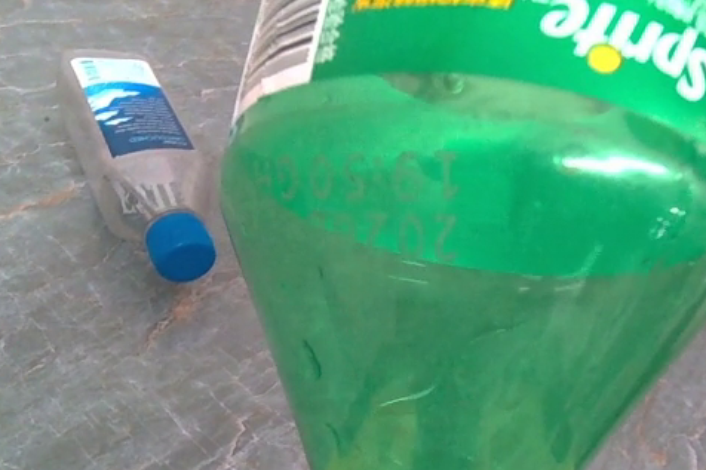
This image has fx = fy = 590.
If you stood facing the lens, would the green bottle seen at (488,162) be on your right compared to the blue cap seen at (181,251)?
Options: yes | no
no
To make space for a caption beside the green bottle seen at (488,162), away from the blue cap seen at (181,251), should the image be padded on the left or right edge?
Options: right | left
right
